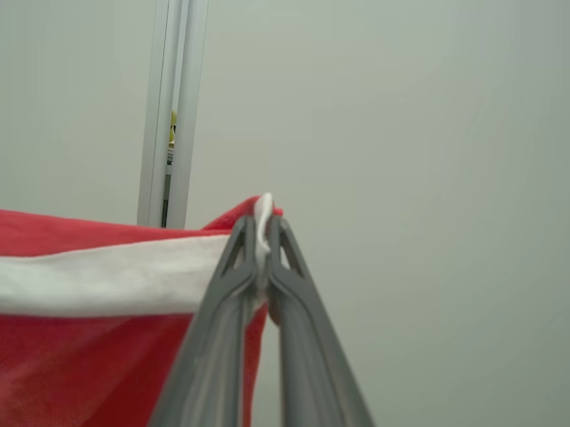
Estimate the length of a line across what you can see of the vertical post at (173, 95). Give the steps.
Actual span ≈ 8.1 cm
Edge pixels: (148, 93), (198, 98)
Apparent span = √((198 - 148)² + (98 - 93)²) = 50 px
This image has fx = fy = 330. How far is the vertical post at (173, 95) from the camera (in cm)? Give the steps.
Depth = focal length · actual span / apparent span = 330 · 8.1 / 50 = 53.5 cm
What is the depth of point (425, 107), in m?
0.513
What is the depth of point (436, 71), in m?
0.507
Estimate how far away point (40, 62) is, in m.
0.530
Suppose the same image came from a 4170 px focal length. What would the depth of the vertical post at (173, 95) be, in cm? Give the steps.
Depth = focal length · actual span / apparent span = 4170 · 8.1 / 50 = 675.5 cm
